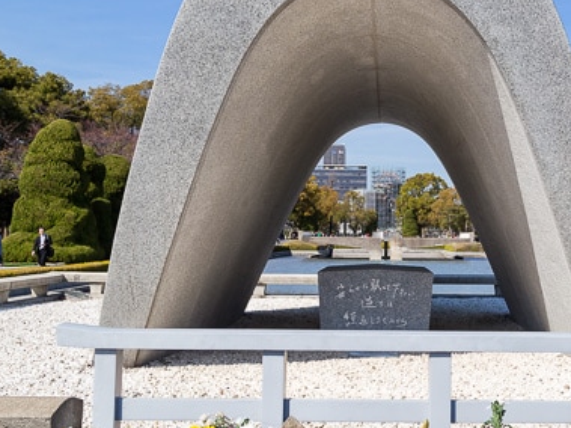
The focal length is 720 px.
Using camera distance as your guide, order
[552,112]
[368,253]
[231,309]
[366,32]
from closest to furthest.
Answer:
[552,112] < [366,32] < [231,309] < [368,253]

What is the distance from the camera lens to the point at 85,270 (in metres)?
17.8

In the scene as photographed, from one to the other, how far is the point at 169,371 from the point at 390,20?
12.9ft

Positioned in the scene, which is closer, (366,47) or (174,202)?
(174,202)

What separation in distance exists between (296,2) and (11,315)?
8.40m

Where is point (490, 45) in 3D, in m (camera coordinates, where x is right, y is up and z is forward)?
(1.59, 1.31, 5.41)

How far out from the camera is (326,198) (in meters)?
66.6

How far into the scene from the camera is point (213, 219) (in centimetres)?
675

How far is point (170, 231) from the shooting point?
19.6ft

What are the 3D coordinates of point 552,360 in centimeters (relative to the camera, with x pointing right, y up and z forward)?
(279, -155, 735)

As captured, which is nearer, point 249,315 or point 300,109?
point 300,109

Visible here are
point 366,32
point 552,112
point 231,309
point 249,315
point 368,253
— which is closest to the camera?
point 552,112

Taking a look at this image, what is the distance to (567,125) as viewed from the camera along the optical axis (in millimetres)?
5292

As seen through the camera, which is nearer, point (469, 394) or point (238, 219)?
point (469, 394)

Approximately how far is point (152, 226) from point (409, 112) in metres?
5.73

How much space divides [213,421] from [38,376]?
15.7 ft

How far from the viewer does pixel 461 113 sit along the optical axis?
7.48 m

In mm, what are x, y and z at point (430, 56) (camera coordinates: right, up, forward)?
(1449, 1585, 7075)

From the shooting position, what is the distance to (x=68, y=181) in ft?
74.4

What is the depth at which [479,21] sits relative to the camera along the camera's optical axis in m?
5.43

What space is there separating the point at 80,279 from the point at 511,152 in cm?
1180

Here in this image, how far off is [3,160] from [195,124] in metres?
26.4

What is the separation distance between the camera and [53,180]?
2259 cm
